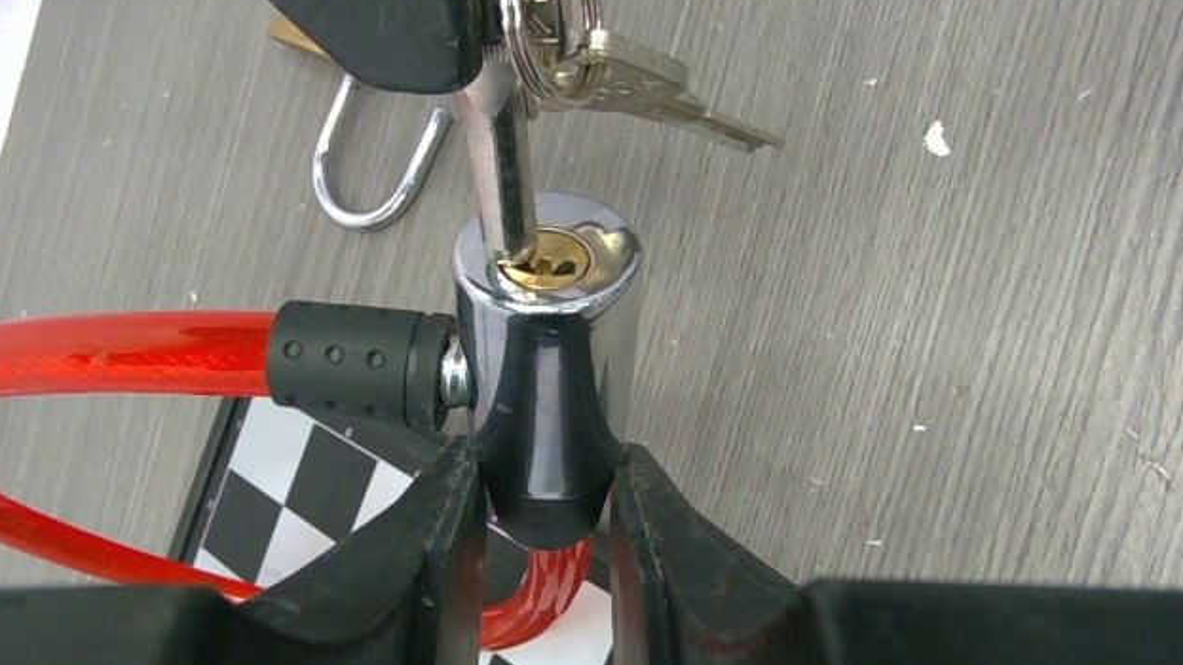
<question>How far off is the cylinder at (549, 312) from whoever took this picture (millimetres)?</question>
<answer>97 millimetres</answer>
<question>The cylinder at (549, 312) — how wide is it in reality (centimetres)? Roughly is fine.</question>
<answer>2 centimetres</answer>
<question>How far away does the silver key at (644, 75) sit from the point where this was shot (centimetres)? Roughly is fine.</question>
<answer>9 centimetres</answer>
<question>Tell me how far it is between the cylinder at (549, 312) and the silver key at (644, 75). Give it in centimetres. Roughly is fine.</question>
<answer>3 centimetres</answer>
